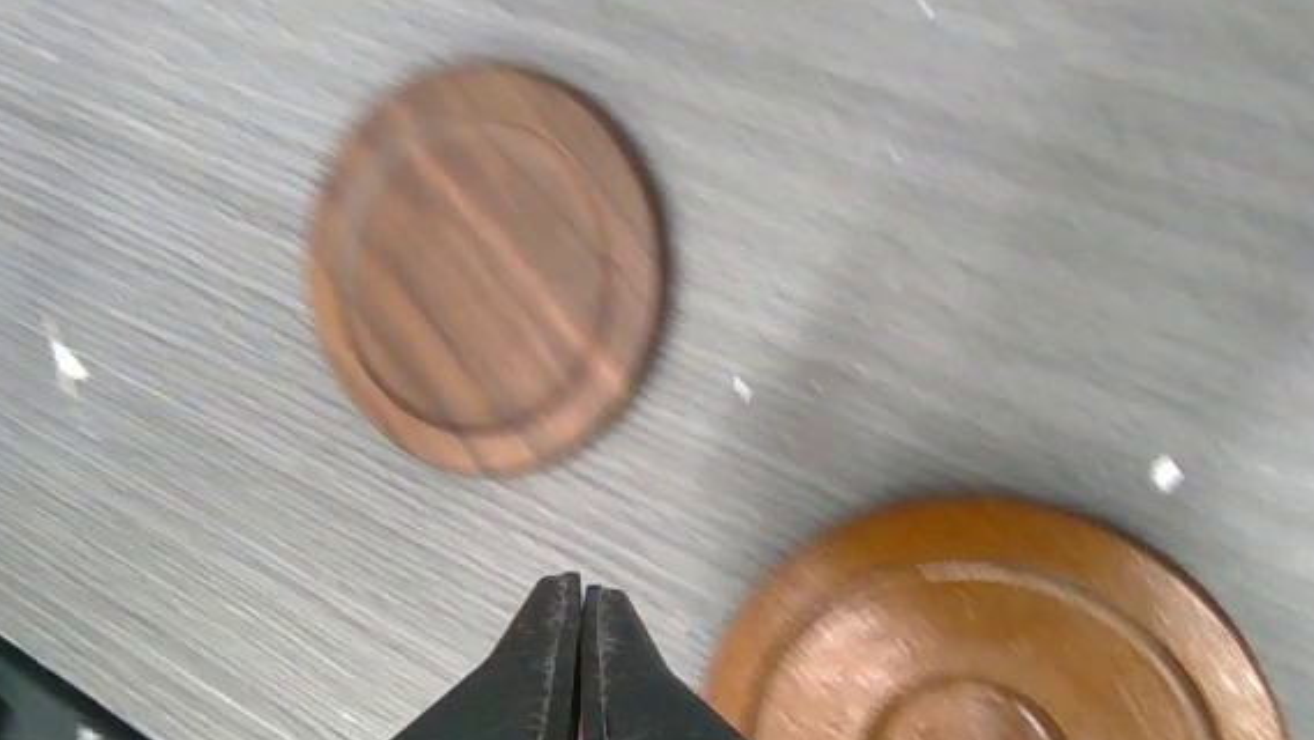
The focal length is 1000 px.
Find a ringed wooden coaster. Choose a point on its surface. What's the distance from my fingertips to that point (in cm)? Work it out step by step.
Where the fingertips would meet: pixel (577, 607), depth ≈ 14.9 cm
Ringed wooden coaster: pixel (486, 276), depth ≈ 22.2 cm
Ahead = object depth - fingertip depth = 22.2 - 14.9 = 7.3 cm
Right of the fingertips ≈ -2.2 cm
Down from the fingertips ≈ -6.5 cm
Straight-line distance = √(ahead² + right² + down²) = √(7.3² + (-2.2)² + (-6.5)²) = 10.0 cm
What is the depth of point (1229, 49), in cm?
16.5
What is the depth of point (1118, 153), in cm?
17.4
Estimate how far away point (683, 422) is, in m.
0.216
